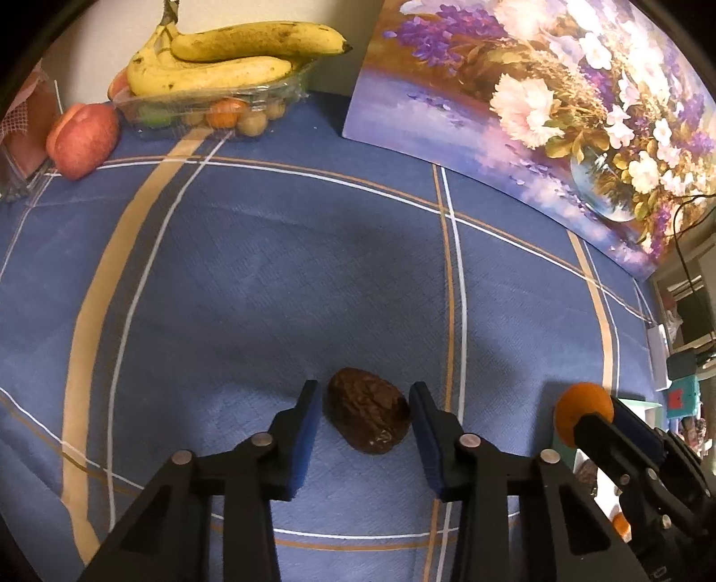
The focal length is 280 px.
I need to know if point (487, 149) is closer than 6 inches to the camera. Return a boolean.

false

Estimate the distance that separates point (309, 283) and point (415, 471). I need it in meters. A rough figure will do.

It's about 0.12 meters.

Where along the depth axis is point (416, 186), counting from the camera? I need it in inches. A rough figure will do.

8 inches or so.

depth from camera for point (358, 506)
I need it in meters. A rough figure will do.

Somewhere near 0.12 meters.

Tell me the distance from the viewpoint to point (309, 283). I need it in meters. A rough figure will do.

Roughly 0.15 meters.

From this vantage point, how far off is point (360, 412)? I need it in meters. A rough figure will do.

Roughly 0.12 meters.

